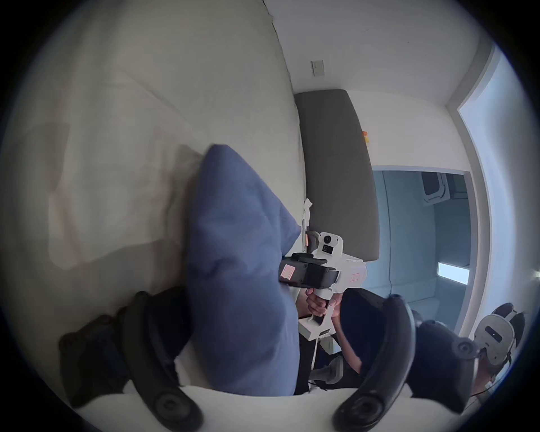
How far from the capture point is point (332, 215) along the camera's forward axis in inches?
38.94

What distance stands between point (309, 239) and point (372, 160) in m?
0.782

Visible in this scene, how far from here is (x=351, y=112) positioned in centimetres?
102.1

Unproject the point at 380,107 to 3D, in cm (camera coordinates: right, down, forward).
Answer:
(101.3, -101.3, 101.0)

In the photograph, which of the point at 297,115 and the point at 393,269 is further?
the point at 393,269

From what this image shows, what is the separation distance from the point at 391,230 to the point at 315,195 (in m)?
2.517

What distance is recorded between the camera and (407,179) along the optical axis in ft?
8.132

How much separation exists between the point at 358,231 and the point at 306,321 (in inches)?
31.18

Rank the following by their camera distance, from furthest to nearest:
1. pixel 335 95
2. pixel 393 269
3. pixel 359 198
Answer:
pixel 393 269 > pixel 335 95 > pixel 359 198

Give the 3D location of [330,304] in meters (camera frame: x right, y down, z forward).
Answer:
(0.129, 0.187, 0.293)

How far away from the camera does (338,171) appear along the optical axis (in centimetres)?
100.8

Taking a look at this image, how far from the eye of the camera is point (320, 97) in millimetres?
1114

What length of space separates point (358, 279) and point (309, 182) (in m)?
0.854

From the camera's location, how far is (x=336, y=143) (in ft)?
3.388

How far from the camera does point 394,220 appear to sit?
2.489 meters

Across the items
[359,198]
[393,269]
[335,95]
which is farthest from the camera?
[393,269]

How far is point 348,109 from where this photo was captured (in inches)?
40.61

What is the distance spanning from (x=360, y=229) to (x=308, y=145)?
700 millimetres

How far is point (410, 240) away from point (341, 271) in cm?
337.1

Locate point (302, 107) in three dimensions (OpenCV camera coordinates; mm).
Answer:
(279, -937, 1148)

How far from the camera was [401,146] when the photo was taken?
936 mm

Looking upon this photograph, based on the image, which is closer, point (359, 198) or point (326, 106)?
point (359, 198)

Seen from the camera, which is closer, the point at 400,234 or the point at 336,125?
the point at 336,125
